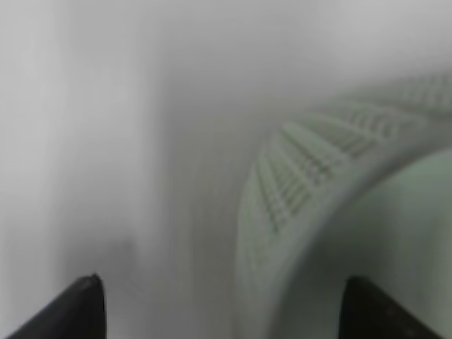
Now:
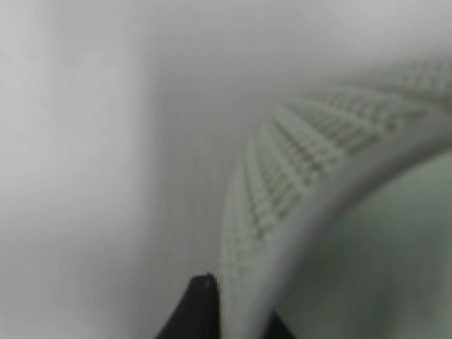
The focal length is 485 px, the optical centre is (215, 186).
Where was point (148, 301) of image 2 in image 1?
[156, 308]
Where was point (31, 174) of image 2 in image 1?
[47, 189]
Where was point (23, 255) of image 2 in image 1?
[39, 265]
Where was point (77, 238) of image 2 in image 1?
[90, 248]
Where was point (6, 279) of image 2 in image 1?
[23, 287]
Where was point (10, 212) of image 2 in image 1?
[27, 225]
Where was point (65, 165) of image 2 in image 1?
[79, 180]
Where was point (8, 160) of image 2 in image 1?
[26, 176]
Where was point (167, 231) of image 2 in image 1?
[173, 241]
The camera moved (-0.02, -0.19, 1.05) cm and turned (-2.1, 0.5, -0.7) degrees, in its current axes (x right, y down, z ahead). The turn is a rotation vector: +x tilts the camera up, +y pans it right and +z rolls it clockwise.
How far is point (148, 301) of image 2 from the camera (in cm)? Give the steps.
Match in image 1: (156, 308)
Lens distortion: small
Without the rotation = (156, 308) rotated by (2.1, -0.5, 0.7) degrees = (151, 289)
Parallax in y = 289 - 301 = -12 px
Pixels from centre = 289 - 186 = 103 px
Depth = (focal length * move down - pixels from centre * move ahead) / parallax = (485 * (-0.19) - 103 * 1.05) / (-12) = (-92.15 - 108.15) / (-12) = -200.3 / (-12) = 16.7 cm
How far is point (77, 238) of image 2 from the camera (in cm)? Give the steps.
Match in image 1: (90, 248)
Lens distortion: small
Without the rotation = (90, 248) rotated by (2.1, -0.5, 0.7) degrees = (85, 229)
Parallax in y = 229 - 238 = -9 px, too small to triangulate
Depth by eye ≈ 15.3 cm
